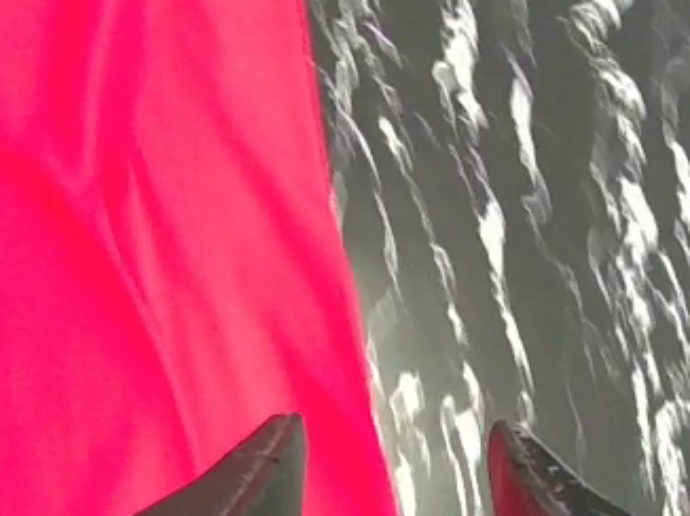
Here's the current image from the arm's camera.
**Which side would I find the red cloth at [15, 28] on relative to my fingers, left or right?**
Left

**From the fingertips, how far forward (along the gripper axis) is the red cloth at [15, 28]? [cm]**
20.1 cm

